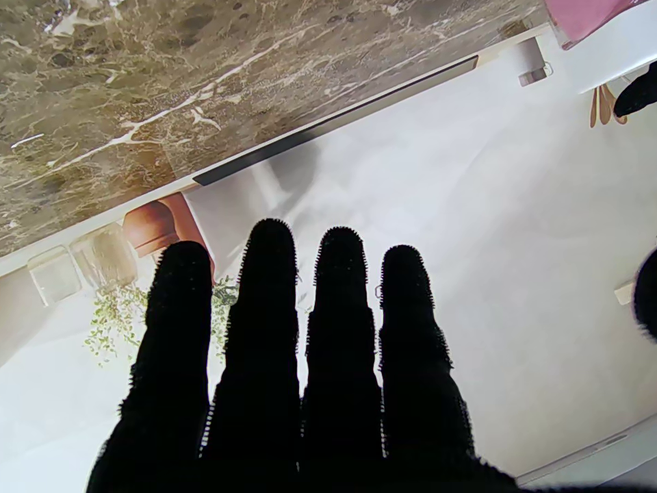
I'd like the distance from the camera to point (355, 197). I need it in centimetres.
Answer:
Roughly 61.2 centimetres from the viewpoint.
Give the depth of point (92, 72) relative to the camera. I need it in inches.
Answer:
Around 9.3 inches.
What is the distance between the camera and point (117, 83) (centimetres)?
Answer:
I'd say 25.7 centimetres.
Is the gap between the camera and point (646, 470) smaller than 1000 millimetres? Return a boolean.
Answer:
true
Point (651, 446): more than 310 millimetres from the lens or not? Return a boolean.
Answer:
true
